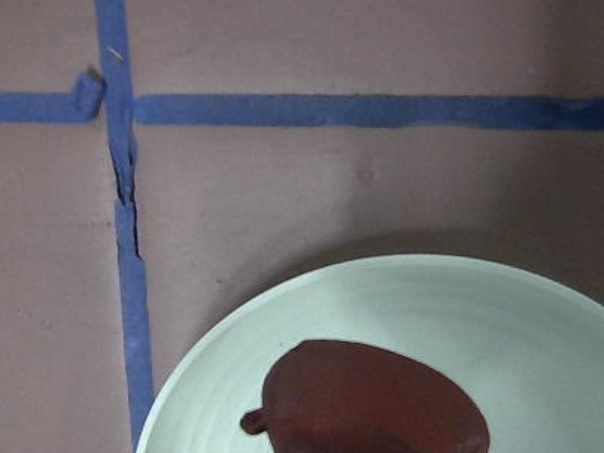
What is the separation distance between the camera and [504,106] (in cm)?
21.8

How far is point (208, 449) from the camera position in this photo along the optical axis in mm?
250

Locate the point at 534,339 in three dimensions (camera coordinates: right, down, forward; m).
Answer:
(0.077, 0.037, 0.224)

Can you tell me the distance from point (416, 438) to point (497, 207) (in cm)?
10.0

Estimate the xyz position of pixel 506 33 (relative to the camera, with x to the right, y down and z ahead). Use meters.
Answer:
(0.062, -0.059, 0.213)

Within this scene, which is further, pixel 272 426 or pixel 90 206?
pixel 90 206

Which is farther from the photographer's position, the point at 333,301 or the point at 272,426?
the point at 333,301

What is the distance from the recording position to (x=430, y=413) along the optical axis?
155 millimetres

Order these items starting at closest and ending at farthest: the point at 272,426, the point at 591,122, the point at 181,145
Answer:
the point at 272,426
the point at 591,122
the point at 181,145

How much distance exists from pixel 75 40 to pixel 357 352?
0.470ft

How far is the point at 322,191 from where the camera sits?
232mm

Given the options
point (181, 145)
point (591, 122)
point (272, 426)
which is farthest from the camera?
point (181, 145)

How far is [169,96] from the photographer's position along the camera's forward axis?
0.233 meters

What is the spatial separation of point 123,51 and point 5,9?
0.041m

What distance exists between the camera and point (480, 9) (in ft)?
0.698

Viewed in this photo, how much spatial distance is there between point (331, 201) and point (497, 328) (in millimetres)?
70

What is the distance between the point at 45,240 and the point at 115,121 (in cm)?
5.1

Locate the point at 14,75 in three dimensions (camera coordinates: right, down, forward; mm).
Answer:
(-96, -50, 239)

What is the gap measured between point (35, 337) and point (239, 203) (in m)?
0.095

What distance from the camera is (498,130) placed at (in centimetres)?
22.0

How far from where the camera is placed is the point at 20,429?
26.8cm

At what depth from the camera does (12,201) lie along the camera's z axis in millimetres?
249

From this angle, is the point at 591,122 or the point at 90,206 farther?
the point at 90,206
